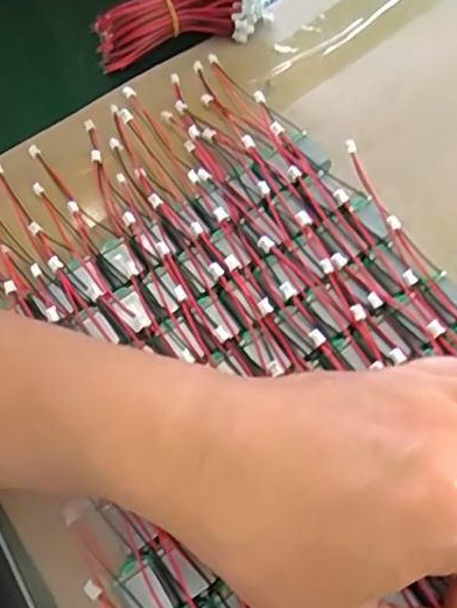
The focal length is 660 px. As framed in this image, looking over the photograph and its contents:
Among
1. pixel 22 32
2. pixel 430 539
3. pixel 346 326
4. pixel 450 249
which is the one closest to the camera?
pixel 430 539

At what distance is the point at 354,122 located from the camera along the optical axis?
0.38 meters

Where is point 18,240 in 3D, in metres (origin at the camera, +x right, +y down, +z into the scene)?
(-0.110, -0.033, 0.343)

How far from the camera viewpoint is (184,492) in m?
0.21

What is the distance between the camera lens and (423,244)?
34.8cm

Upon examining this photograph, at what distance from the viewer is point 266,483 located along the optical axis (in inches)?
8.09

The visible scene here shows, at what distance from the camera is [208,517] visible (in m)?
0.21

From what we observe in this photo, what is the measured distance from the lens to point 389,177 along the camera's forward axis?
362 millimetres

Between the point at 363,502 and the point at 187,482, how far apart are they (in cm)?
5.3

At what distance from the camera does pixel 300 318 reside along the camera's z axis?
31.6cm

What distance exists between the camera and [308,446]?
0.21m

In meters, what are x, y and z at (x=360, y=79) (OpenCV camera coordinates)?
(0.081, -0.138, 0.400)

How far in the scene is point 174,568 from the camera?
0.891 ft

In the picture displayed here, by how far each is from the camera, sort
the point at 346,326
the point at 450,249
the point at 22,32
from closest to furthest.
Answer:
1. the point at 346,326
2. the point at 450,249
3. the point at 22,32

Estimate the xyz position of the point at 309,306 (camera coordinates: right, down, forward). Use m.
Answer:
(0.039, 0.001, 0.318)

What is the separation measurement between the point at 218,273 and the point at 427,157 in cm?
14.6

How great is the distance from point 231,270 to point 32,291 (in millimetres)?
99

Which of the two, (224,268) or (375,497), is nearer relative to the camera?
(375,497)

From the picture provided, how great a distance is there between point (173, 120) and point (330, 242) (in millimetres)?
120

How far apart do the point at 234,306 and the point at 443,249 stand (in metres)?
0.12

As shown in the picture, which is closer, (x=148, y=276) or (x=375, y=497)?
(x=375, y=497)

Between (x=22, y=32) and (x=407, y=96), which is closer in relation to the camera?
(x=407, y=96)

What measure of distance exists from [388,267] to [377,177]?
0.202 ft
